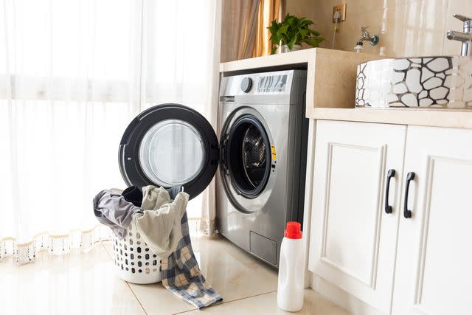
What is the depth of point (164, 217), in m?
1.767
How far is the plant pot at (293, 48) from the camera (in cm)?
254.6
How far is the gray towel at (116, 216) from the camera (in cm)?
183.0
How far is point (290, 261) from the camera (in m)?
1.701
